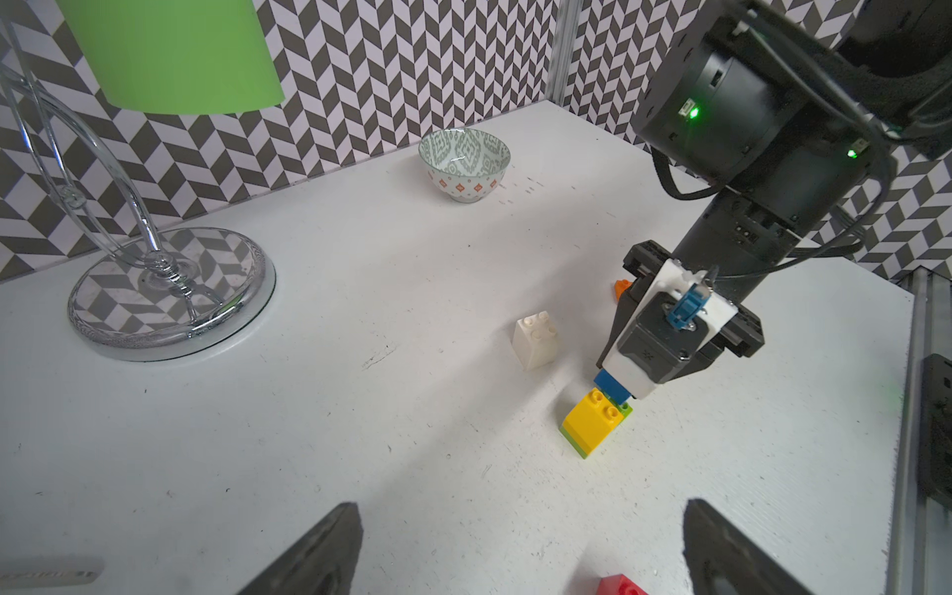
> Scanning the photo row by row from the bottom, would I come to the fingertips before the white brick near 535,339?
Yes.
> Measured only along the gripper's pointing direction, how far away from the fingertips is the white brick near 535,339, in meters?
0.186 meters.
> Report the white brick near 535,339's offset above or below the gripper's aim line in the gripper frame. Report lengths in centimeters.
5.9 centimeters down.
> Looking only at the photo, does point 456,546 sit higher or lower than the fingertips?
Lower.
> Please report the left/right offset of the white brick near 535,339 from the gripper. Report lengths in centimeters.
3.0 centimeters to the right.
